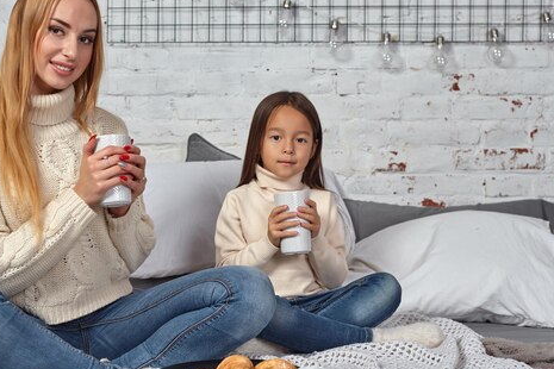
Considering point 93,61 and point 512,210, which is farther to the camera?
point 512,210

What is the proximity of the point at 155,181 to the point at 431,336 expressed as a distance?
884 mm

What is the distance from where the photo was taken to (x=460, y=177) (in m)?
2.91

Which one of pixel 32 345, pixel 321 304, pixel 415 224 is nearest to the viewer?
pixel 32 345

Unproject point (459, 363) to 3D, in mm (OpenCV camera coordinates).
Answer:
(328, 323, 1880)

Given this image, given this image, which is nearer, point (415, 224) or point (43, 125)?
point (43, 125)

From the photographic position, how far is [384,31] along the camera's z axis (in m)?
2.89

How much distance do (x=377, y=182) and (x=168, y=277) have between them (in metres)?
0.74

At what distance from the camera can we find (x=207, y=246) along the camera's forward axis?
8.14ft

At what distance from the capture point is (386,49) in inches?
114

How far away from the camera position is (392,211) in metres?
2.77

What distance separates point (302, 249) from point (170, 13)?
45.3 inches

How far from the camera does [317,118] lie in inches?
92.8

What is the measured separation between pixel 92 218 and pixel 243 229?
22.0 inches

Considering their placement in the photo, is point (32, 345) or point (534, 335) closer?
point (32, 345)

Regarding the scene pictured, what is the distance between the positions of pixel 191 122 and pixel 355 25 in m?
0.53

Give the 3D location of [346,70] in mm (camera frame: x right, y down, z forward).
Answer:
(192, -317, 2900)

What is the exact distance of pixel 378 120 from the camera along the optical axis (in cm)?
291

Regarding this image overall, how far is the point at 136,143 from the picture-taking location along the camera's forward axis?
9.77 feet

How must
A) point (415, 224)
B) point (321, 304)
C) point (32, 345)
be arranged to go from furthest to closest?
point (415, 224) > point (321, 304) > point (32, 345)

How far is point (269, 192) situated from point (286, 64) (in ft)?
2.27

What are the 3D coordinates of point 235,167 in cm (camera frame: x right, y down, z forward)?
(-11, -4, 262)

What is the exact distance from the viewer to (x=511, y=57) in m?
2.88
